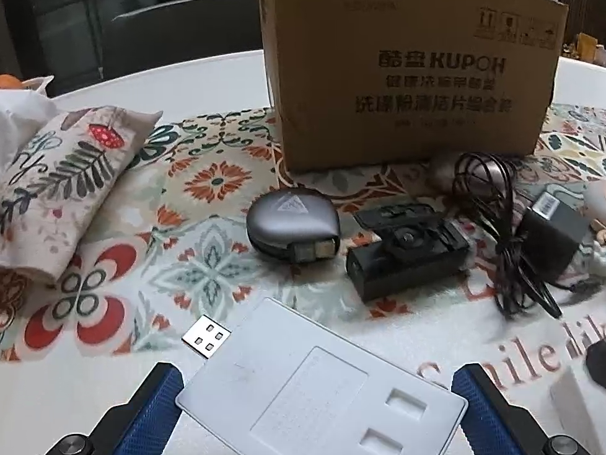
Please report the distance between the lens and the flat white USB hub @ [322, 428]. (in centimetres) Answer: Looks like 9.6 centimetres.
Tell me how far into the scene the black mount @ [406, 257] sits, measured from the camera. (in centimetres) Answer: Close to 18.9 centimetres.
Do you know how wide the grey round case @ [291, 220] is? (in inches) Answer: Maybe 2.0 inches.
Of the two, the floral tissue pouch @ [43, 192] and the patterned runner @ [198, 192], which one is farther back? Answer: Probably the patterned runner.
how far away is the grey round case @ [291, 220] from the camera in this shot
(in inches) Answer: Maybe 8.2 inches.
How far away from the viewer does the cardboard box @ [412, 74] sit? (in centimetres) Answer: The cardboard box @ [412, 74] sits about 22.9 centimetres away.
